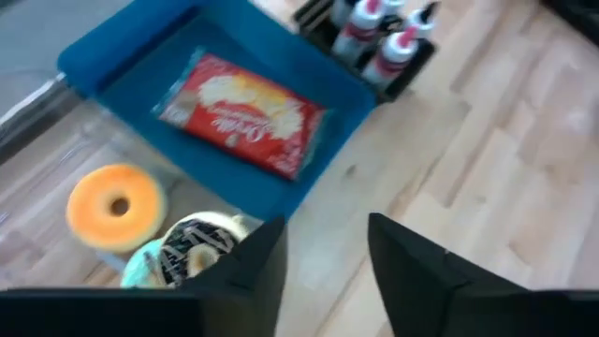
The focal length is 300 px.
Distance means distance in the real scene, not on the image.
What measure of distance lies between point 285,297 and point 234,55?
290 millimetres

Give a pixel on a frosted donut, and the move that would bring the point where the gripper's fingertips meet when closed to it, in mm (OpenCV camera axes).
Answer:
(183, 256), offset (-105, 50, 133)

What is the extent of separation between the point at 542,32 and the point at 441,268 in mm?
627

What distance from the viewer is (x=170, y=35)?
36.3 centimetres

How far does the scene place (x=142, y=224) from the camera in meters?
0.280

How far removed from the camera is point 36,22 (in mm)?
340

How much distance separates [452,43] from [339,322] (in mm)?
424

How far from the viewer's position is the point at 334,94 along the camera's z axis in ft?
1.161

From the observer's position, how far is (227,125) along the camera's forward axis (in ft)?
1.057

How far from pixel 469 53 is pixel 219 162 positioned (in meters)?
0.403

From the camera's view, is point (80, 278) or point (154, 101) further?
point (154, 101)

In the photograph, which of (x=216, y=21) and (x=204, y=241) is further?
(x=216, y=21)

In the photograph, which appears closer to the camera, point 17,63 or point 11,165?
point 11,165

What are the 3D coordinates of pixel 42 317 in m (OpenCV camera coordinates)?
(-0.030, 0.017, 0.035)

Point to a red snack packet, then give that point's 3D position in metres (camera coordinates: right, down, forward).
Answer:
[245,114], at (-0.061, -0.061, 0.328)

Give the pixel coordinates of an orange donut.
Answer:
[116, 203]

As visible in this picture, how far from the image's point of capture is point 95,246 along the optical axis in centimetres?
26.9

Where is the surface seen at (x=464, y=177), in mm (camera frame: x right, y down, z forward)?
(213, 8, 395)

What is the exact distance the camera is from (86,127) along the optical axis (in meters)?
0.321

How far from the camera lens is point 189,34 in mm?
371
